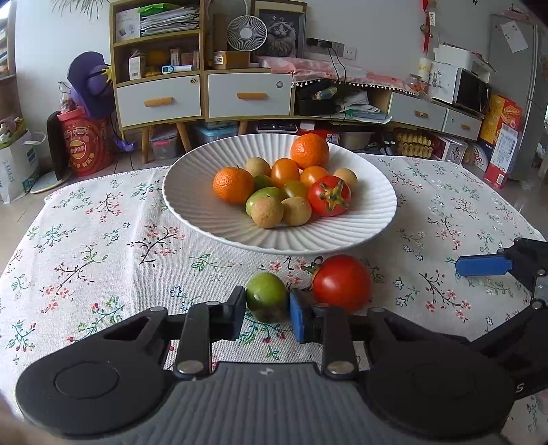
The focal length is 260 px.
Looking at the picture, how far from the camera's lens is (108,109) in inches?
34.95

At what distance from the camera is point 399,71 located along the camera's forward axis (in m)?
1.177

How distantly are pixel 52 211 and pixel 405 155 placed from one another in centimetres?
158.8

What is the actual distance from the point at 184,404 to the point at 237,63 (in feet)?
3.688

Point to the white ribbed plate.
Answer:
[373,212]

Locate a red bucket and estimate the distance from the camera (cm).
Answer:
(86,144), 91.1 cm

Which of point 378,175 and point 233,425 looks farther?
point 378,175

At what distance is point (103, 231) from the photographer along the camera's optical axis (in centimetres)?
21.7

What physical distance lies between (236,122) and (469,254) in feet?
3.772

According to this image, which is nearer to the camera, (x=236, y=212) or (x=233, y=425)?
(x=233, y=425)

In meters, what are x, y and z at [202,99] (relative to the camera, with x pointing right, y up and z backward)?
(-0.261, 0.556, -0.923)

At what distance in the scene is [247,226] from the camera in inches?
7.84

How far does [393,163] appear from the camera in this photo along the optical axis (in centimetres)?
36.6

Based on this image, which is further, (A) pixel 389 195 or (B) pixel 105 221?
(B) pixel 105 221

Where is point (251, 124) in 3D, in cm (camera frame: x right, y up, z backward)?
(-7.1, 50.9, -110.5)

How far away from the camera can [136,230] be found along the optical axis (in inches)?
8.45

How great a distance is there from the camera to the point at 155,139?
40.07 inches

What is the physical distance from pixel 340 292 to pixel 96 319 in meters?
0.167

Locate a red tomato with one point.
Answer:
(343, 282)

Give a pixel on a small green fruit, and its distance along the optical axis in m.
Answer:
(266, 296), 0.142 m

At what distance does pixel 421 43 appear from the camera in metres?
1.063
